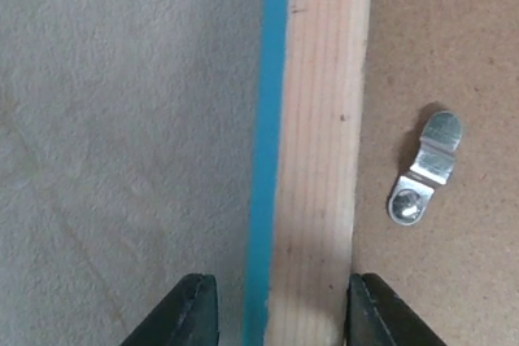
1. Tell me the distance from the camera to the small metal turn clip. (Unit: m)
about 0.103 m
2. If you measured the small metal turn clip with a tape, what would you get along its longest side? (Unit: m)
about 0.025 m
